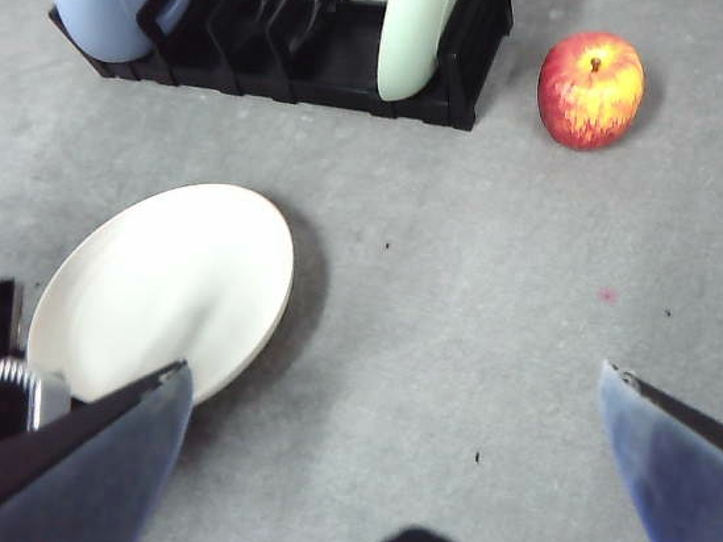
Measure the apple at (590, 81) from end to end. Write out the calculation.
Real size ~ 7.7 cm
Edge pixels: (590, 32), (590, 147)
Apparent size = 147 - 32 = 115 px
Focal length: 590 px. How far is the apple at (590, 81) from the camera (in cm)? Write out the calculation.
Depth = focal length * real size / apparent size = 590 * 7.7 / 115 = 39.5 cm
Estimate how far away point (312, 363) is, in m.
0.41
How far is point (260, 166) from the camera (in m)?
0.50
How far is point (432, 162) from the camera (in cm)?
46.6
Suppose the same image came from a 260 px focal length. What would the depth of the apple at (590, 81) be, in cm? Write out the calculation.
Depth = focal length * real size / apparent size = 260 * 7.7 / 115 = 17.4 cm
